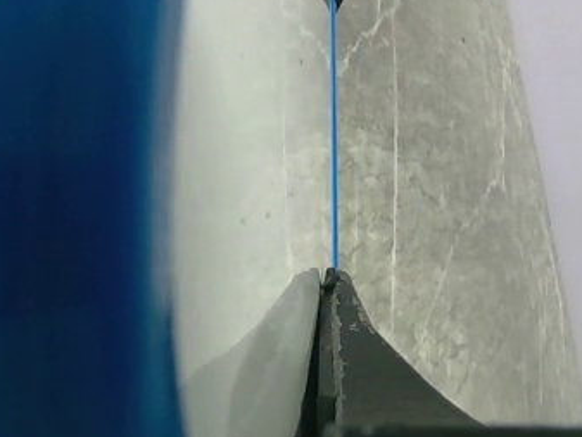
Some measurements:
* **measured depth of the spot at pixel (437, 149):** 440 mm
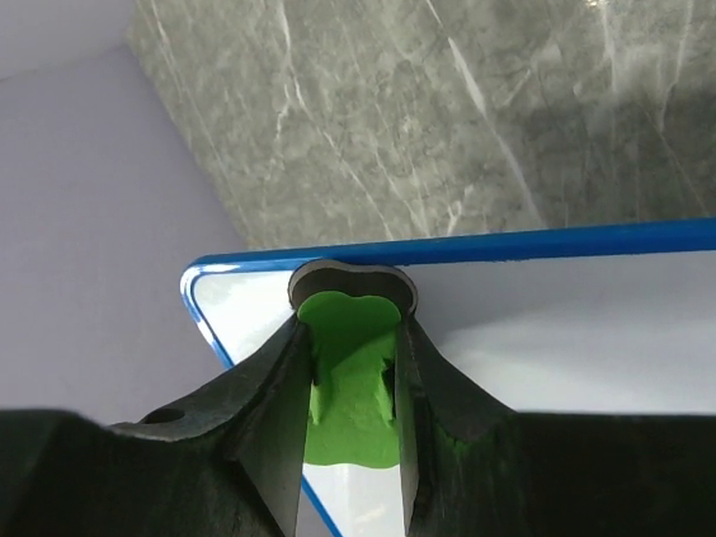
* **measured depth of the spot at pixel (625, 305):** 117 mm
